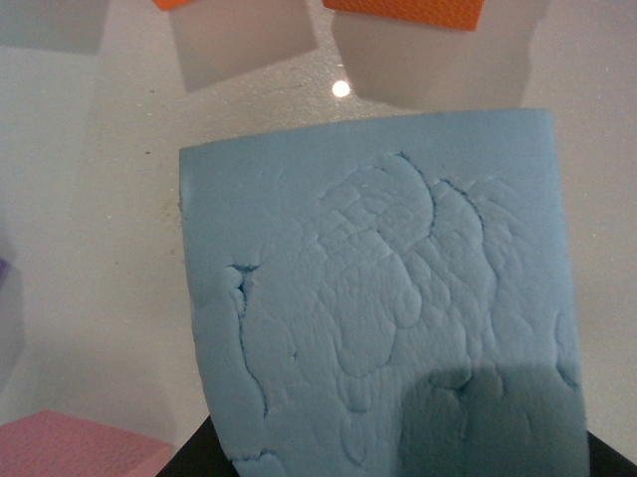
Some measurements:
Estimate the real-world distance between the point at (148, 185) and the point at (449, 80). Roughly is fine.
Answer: 13 cm
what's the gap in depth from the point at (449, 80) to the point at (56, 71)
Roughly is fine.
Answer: 4 cm
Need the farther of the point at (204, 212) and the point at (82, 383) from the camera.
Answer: the point at (82, 383)
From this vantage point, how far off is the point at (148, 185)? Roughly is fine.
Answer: 17 cm
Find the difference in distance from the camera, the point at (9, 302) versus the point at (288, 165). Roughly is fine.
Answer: 12 cm
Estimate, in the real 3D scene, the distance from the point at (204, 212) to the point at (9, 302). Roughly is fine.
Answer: 18 cm
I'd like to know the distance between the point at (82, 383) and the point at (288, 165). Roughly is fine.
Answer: 16 cm
